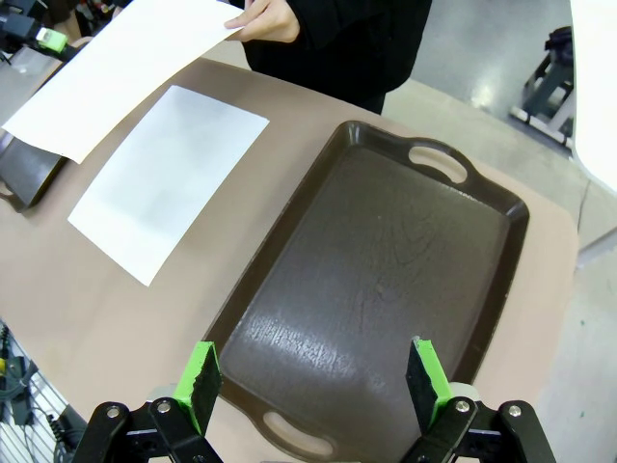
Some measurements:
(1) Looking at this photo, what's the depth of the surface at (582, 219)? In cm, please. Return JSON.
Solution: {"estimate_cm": 139.6}
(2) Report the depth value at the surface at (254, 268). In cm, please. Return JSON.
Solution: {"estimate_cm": 40.1}
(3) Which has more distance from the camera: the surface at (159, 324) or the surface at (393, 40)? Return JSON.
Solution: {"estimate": "surface at (393, 40)"}
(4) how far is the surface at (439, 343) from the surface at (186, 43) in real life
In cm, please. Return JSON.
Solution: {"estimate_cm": 45.1}
